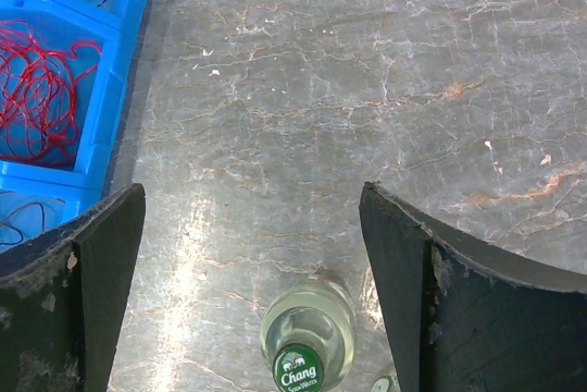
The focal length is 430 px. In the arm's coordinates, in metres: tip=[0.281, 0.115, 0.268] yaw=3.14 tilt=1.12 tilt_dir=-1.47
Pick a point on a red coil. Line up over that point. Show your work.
Red coil: pixel (9, 88)
Spot straight below the gripper: (309, 223)
Gap right in the picture ≈ -0.334 m
Gap up in the picture ≈ 0.155 m
Picture right, in the arm's axes = (cos(yaw), sin(yaw)) = (cos(3.14), sin(3.14)) = (-1.000, 0.002)
Picture up, in the arm's axes = (-sin(yaw), cos(yaw)) = (-0.002, -1.000)
Move = gap right × picture right + gap up × picture up = -0.334 × (-1.000, 0.002) + 0.155 × (-0.002, -1.000) = (0.334, -0.156) m
Goal = tip + move = (0.281, 0.115) + (0.334, -0.156) = (0.615, -0.041) m
Length of the move = √(0.334² + (-0.156)²) = 0.369 m
Lined up before the move (within 0.02 m)? 0.369 ≥ 0.02, so no
